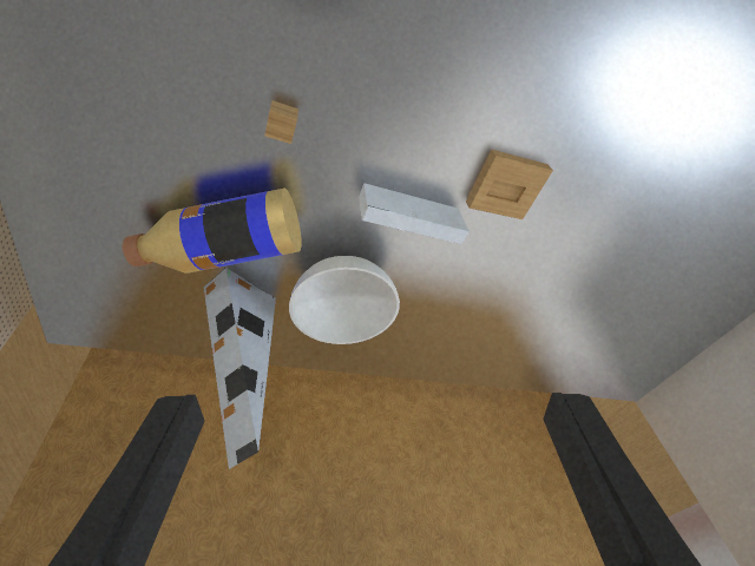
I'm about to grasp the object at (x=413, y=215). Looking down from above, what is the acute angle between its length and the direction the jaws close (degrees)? Around 19°
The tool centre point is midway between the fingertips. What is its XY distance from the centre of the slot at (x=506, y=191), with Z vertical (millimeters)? Around 203 mm
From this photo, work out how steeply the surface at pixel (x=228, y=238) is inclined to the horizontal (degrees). Around 22°
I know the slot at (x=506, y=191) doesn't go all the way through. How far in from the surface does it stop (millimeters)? Around 5 mm
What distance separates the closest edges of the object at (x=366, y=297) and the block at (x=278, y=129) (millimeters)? Around 123 mm
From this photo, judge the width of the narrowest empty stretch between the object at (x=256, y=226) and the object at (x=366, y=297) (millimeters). Around 27 mm
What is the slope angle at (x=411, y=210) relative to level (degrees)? Around 90°
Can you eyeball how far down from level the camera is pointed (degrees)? Around 47°
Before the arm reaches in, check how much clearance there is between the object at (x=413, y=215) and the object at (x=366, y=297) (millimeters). Around 50 mm
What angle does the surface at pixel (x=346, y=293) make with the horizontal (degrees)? Around 4°
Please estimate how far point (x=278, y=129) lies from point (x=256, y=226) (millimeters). Around 85 mm
